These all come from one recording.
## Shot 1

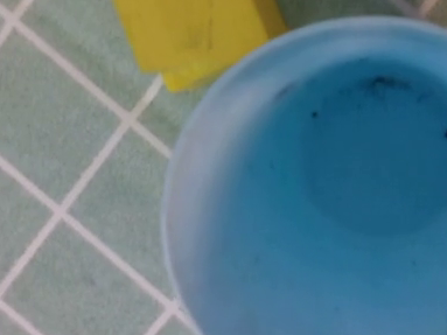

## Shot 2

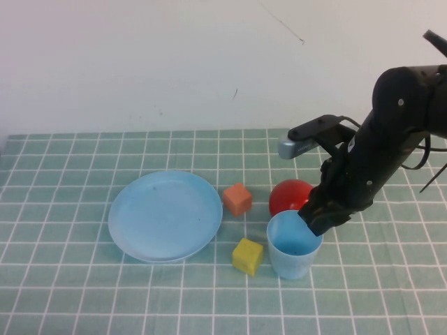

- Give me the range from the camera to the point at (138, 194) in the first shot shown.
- 9.7 in.
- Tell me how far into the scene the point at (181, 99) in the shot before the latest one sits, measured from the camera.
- 9.3 in.
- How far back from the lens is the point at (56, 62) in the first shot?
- 9.6 in.
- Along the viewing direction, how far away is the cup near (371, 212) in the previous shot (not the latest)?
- 8.5 in.
